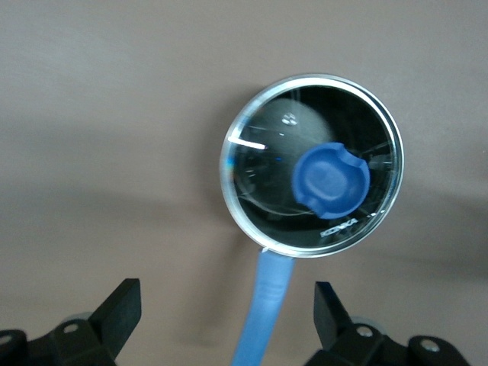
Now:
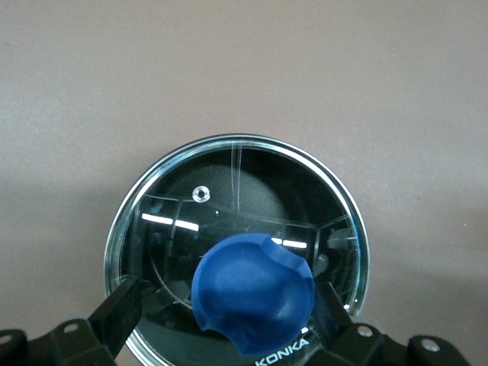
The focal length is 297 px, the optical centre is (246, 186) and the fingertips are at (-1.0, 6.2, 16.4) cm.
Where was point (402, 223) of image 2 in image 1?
[430, 149]
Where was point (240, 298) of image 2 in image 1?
[322, 186]
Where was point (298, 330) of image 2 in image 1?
[355, 206]
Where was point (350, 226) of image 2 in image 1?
[391, 149]
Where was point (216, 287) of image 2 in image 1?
[306, 178]
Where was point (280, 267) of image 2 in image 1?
[347, 165]
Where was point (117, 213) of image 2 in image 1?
[227, 135]
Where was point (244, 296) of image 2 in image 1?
[324, 185]
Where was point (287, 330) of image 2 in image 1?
[349, 205]
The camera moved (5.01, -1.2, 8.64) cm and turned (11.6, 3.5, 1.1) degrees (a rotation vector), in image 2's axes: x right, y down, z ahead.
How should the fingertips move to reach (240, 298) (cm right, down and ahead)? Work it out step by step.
Same point in image 1: (322, 186)
Lens distortion: small
With the camera's turn undone = (322, 186) rotated by (-11.6, -3.5, -1.1) degrees = (305, 245)
Shift in x = 305 - 240 = 65 px
Pixels from centre = 305 - 246 = 59 px
Depth = (focal length × move right - pixels from centre × move ahead) / shift = (297 × 5.01 - 59 × 8.64) / 65 = (1487.97 - 509.76) / 65 = 978.21 / 65 = 15.0 cm
Right of the camera = (x - centre x) × depth / focal length = (240 - 246) × 15.0 / 297 = -0.3 cm
Down from the camera = (y - centre y) × depth / focal length = (298 - 186) × 15.0 / 297 = 5.7 cm
Offset = (right, down, depth) - fingertips = (-0.3, 5.7, 15.0) - (-1.0, 6.2, 16.4) = (0.7, -0.5, -1.4) cm
Would closing now pinch that exact spot? yes
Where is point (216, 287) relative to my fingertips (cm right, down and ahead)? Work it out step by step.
Same point in image 1: (306, 178)
Lens distortion: small
With the camera's turn undone = (306, 178) rotated by (-11.6, -3.5, -1.1) degrees = (288, 237)
Shift in x = 288 - 216 = 72 px
Pixels from centre = 288 - 246 = 42 px
Depth = (focal length × move right - pixels from centre × move ahead) / shift = (297 × 5.01 - 42 × 8.64) / 72 = (1487.97 - 362.88) / 72 = 1125.09 / 72 = 15.6 cm
Right of the camera = (x - centre x) × depth / focal length = (216 - 246) × 15.6 / 297 = -1.6 cm
Down from the camera = (y - centre y) × depth / focal length = (287 - 186) × 15.6 / 297 = 5.3 cm
Offset = (right, down, depth) - fingertips = (-1.6, 5.3, 15.6) - (-1.0, 6.2, 16.4) = (-0.6, -0.9, -0.8) cm
Would closing now pinch that exact spot? yes
